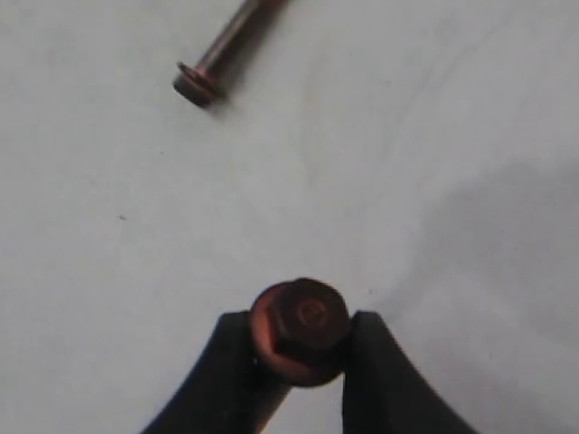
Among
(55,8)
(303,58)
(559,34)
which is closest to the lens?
(559,34)

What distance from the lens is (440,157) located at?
0.19 m

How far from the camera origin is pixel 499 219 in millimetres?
190

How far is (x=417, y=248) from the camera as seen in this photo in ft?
0.65

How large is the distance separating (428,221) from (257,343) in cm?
10.6

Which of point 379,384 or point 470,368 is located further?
point 470,368

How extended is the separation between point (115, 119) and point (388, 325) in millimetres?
125

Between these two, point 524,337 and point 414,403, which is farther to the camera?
point 524,337

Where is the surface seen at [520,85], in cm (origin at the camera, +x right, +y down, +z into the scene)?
(7.4, -4.2, 18.7)

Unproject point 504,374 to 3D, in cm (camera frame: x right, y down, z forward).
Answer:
(6.8, 5.0, 19.3)

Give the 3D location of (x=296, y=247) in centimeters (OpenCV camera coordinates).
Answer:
(0.3, 1.1, 20.8)

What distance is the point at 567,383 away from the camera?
7.40 inches

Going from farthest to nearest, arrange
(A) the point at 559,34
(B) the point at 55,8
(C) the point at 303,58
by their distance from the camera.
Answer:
(B) the point at 55,8, (C) the point at 303,58, (A) the point at 559,34

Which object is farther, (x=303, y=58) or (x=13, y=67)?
(x=13, y=67)

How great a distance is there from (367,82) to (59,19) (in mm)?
124

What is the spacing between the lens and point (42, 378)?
23.6 centimetres

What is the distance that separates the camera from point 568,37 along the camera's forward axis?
0.18 metres

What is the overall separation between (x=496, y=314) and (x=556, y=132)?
6.1 centimetres

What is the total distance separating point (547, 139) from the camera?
186 mm

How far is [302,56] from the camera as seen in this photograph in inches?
8.04

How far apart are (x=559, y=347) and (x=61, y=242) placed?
0.590ft

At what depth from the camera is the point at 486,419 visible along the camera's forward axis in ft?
0.64

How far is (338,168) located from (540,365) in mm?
89
